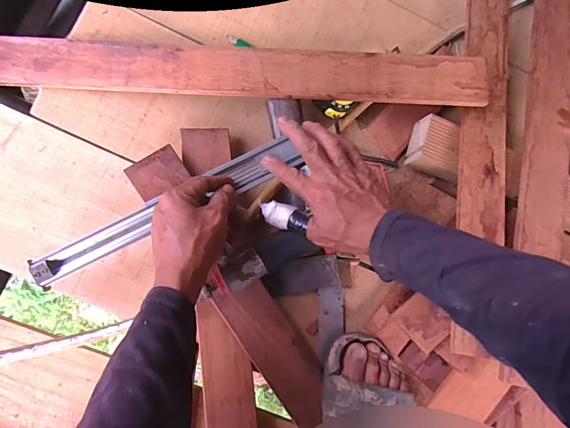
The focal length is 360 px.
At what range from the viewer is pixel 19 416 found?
1.453ft

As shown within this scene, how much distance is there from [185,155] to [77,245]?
167 millimetres

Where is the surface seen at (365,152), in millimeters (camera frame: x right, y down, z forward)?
(119, -91, 538)

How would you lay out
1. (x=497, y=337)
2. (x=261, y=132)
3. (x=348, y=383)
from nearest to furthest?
1. (x=497, y=337)
2. (x=348, y=383)
3. (x=261, y=132)

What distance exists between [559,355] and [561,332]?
0.017 m

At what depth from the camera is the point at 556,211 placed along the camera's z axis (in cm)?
48.6

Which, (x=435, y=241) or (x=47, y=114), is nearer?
(x=435, y=241)

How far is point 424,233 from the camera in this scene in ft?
1.144

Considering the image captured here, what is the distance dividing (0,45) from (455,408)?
77.0 cm

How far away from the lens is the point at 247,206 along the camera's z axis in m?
0.499

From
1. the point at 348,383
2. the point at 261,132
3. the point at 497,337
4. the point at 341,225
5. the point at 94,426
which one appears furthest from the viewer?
the point at 261,132

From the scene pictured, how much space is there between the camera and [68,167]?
473 millimetres

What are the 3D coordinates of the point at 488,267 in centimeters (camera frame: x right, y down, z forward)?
(16.9, 4.4, 30.3)

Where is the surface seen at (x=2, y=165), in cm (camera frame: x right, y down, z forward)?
(-36.8, -6.3, 46.0)

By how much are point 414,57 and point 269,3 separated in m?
0.229

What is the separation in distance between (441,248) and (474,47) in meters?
0.358

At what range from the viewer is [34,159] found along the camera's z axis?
0.467 m

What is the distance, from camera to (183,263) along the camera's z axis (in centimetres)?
32.8

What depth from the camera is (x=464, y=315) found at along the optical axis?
32.4 centimetres

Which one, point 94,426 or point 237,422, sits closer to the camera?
point 94,426

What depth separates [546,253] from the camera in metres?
0.471

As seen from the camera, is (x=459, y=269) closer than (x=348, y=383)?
Yes

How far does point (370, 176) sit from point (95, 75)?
0.376 meters
